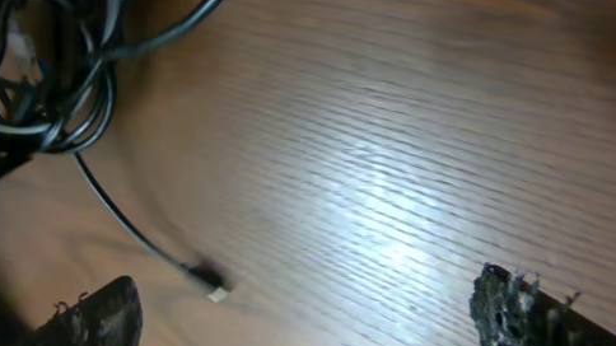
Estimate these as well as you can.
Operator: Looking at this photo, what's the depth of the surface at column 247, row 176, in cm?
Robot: About 20.8 centimeters from the camera.
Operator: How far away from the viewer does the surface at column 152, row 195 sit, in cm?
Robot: About 24.9 centimeters from the camera.
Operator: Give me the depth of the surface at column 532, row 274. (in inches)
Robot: About 6.2 inches.
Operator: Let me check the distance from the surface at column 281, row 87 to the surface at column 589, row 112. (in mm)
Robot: 114 millimeters
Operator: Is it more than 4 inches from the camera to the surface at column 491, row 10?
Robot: Yes
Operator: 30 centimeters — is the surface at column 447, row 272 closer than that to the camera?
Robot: Yes
